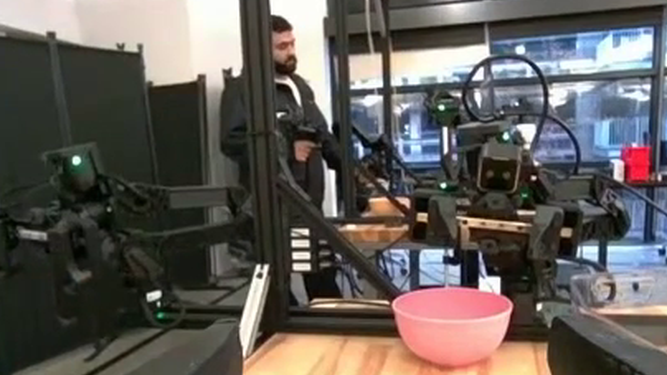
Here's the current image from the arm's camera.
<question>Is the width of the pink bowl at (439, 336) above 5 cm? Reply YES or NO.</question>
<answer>YES</answer>
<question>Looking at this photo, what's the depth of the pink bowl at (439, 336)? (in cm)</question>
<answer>Approximately 62.7 cm.</answer>
